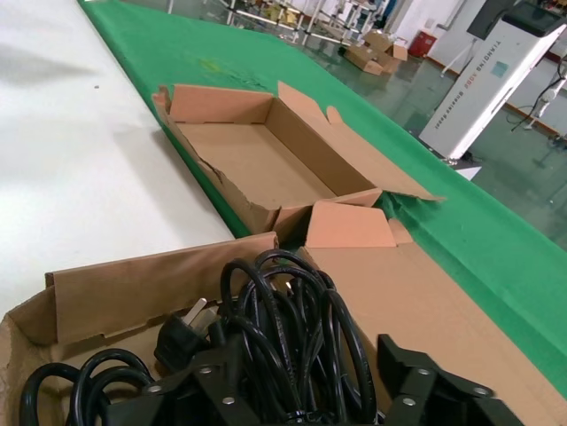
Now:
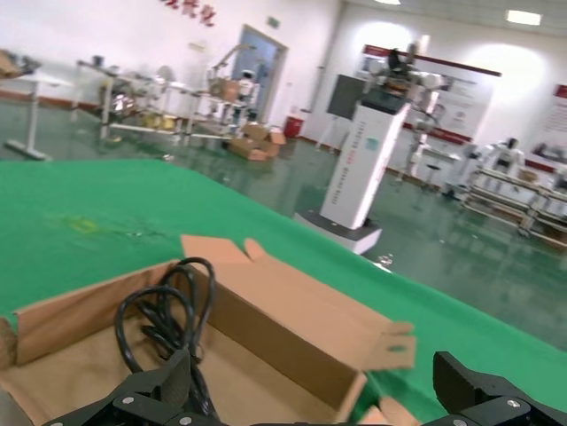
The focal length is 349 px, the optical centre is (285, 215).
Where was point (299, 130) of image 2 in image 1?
[429, 49]
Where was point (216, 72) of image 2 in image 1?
out of view
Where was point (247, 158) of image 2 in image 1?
[362, 69]
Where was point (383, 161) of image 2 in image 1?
[506, 90]
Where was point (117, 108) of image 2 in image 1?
out of view
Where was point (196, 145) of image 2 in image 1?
[313, 46]
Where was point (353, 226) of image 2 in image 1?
[449, 156]
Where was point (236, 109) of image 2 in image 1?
[362, 13]
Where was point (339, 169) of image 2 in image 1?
[453, 93]
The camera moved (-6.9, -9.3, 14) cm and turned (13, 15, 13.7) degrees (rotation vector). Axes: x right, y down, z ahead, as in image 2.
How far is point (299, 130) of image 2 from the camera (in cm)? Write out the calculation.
Same point in image 1: (429, 49)
Lens distortion: small
Without the rotation = (429, 49) rotated by (-13, -15, -13.7) degrees = (296, 129)
Disparity in x = 296 - 299 = -3 px, too small to triangulate
Depth by eye ≈ 683.1 cm
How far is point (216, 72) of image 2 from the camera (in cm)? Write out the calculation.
Same point in image 1: out of view, so can't triangulate
Depth by eye ≈ 531.7 cm
